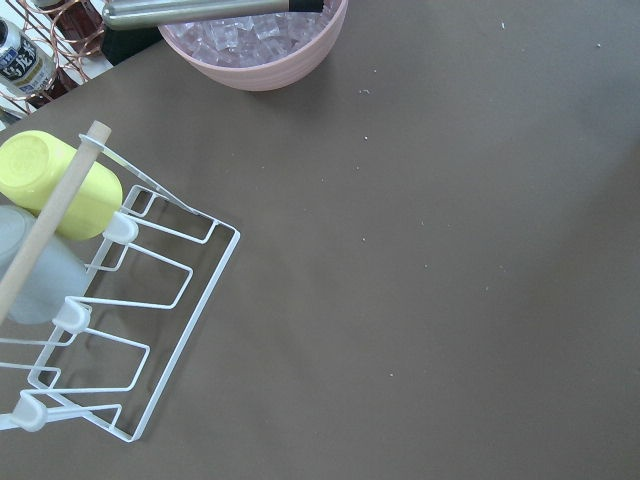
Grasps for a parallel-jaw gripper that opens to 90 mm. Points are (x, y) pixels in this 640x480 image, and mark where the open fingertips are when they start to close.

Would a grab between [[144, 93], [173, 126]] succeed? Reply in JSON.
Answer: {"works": false, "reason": "misses"}

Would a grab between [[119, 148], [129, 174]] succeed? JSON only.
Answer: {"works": true}

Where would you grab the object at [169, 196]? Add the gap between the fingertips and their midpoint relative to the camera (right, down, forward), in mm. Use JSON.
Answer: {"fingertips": [[109, 173], [128, 148]], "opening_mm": 26, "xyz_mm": [-164, -67, 380]}

